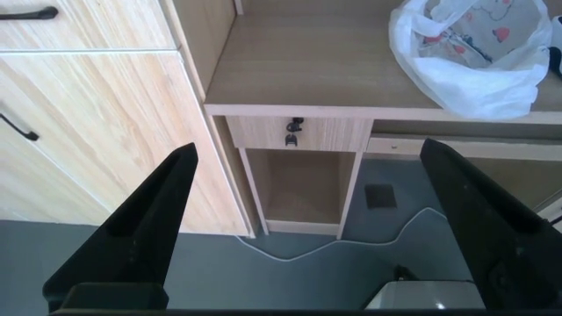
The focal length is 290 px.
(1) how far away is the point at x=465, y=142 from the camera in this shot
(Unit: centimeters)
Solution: 59 cm
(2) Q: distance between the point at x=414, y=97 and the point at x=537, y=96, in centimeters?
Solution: 21 cm
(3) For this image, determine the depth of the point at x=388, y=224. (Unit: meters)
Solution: 1.13 m
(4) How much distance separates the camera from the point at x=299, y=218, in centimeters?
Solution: 102 cm
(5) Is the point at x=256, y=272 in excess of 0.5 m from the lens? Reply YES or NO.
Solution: YES
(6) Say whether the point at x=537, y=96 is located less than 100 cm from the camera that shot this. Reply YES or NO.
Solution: YES
